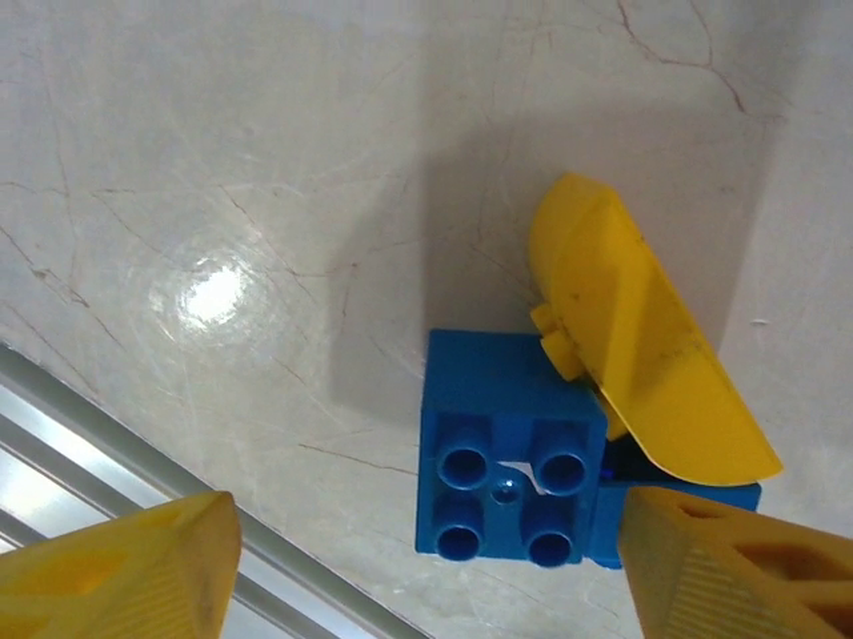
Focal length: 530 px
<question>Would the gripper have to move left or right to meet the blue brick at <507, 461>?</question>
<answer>right</answer>
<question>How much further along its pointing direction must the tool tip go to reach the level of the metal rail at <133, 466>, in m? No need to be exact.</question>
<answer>0.04 m</answer>
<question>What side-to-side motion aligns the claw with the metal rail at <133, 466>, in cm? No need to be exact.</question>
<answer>left: 8 cm</answer>
